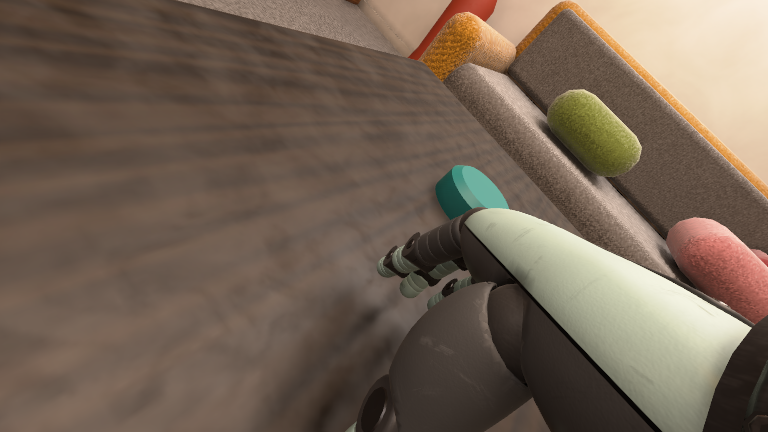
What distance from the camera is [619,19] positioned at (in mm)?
1874

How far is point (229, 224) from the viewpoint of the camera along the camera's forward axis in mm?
186

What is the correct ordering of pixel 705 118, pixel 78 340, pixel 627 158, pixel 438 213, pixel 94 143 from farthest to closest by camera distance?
pixel 705 118 > pixel 627 158 > pixel 438 213 > pixel 94 143 > pixel 78 340

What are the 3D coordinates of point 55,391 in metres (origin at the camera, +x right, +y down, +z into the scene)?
(-0.113, 0.060, 0.109)

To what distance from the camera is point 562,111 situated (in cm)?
140.0

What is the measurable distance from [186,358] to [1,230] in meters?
0.087

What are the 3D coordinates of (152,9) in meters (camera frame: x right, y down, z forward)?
(-0.189, -0.169, 0.259)

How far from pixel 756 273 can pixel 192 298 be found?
1.803m

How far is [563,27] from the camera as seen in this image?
1.729m

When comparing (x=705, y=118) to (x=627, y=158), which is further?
(x=705, y=118)

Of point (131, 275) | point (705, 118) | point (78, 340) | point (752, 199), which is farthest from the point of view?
point (705, 118)

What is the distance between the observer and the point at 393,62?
574 mm

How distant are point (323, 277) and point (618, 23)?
250.2 cm

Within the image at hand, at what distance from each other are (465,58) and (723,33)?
149.6 centimetres

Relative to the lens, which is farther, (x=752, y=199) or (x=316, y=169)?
(x=752, y=199)

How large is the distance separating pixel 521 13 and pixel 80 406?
266.0cm

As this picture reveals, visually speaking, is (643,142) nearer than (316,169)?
No

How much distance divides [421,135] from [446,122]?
0.421 feet

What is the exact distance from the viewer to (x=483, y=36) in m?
1.366

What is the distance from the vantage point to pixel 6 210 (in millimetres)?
129

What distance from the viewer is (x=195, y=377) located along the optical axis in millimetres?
134

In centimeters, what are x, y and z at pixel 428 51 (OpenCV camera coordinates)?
(19.9, -73.5, 141.5)

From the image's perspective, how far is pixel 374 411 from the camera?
0.089 m
